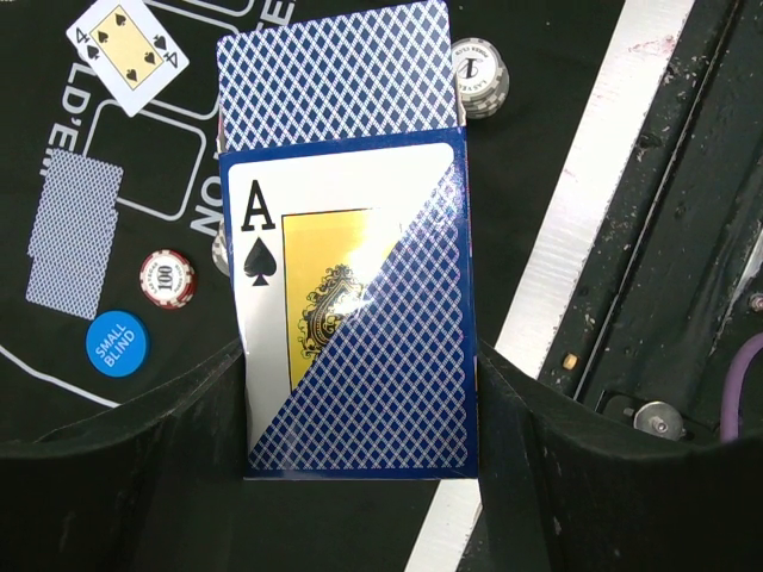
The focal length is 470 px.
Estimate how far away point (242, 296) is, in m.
0.126
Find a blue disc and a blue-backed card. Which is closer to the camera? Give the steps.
Blue disc: at (117, 343), depth ≈ 35.5 cm
Blue-backed card: at (340, 72), depth ≈ 11.9 cm
Compare the depths: 11.9 < 35.5
Closer to the camera: blue-backed card
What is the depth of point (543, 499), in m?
0.074
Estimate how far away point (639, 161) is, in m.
0.308
